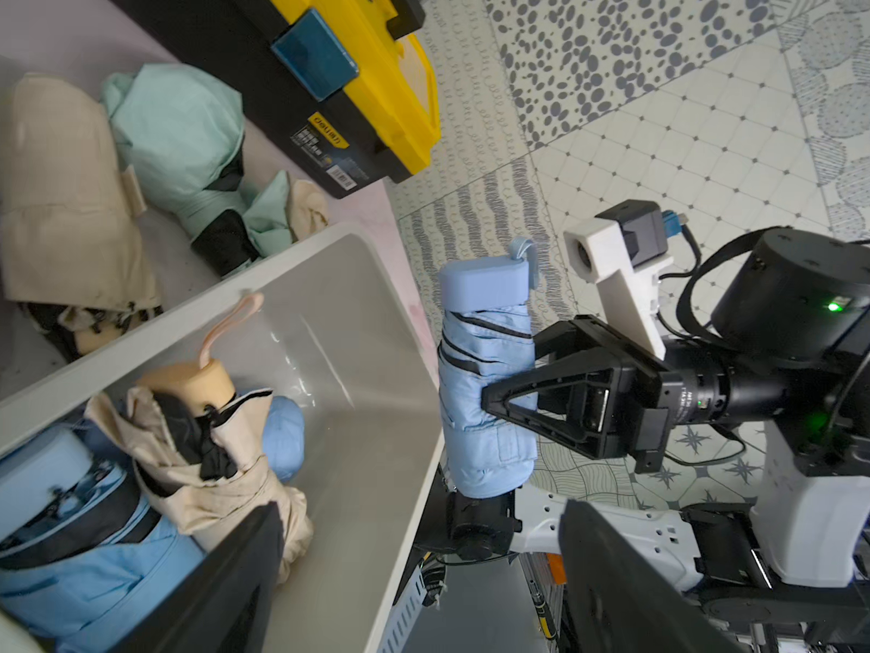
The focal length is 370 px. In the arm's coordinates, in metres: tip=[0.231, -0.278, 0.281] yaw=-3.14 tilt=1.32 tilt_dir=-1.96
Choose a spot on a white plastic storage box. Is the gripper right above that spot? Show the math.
White plastic storage box: at (359, 340)
Going straight down, the gripper lands at: (103, 565)
Offset right in the image ≈ 0.132 m
Offset up in the image ≈ 0.187 m
Image right, in the arm's axes = (cos(yaw), sin(yaw)) = (cos(-3.14), sin(-3.14)) = (-1.000, -0.002)
Image up, in the arm's axes = (-sin(yaw), cos(yaw)) = (0.002, -1.000)
Move = offset right × image right + offset up × image up = 0.132 × (-1.000, -0.002) + 0.187 × (0.002, -1.000) = (-0.132, -0.187) m
Goal = tip + move = (0.231, -0.278) + (-0.132, -0.187) = (0.099, -0.465) m
Distance to move = √((-0.132)² + (-0.187)²) = 0.229 m
Lined up (within 0.02 m)? 0.229 ≥ 0.02, so no
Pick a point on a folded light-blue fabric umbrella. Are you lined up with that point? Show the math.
Folded light-blue fabric umbrella: at (483, 316)
Going straight down, the gripper lands at: (103, 565)
Offset right in the image ≈ 0.083 m
Offset up in the image ≈ 0.120 m
Image right, in the arm's axes = (cos(yaw), sin(yaw)) = (cos(-3.14), sin(-3.14)) = (-1.000, -0.002)
Image up, in the arm's axes = (-sin(yaw), cos(yaw)) = (0.002, -1.000)
Move = offset right × image right + offset up × image up = 0.083 × (-1.000, -0.002) + 0.120 × (0.002, -1.000) = (-0.083, -0.120) m
Goal = tip + move = (0.231, -0.278) + (-0.083, -0.120) = (0.148, -0.398) m
Distance to move = √((-0.083)² + (-0.120)²) = 0.146 m
Lined up (within 0.02 m)? 0.146 ≥ 0.02, so no
